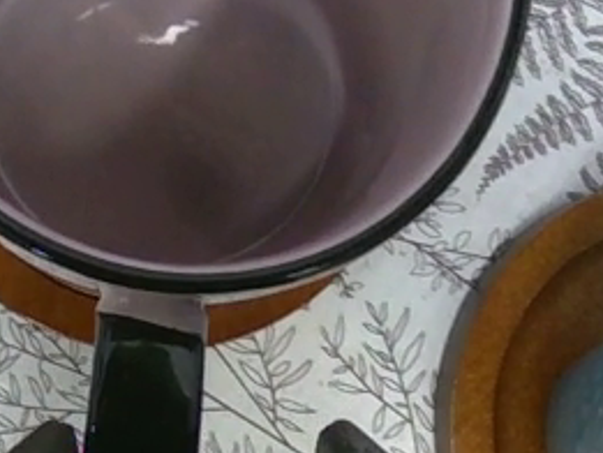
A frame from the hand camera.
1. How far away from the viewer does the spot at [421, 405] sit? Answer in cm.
around 22.6 centimetres
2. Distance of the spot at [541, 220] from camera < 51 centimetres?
yes
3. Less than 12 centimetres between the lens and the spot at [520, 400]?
no
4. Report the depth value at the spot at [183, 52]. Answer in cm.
around 17.7 centimetres
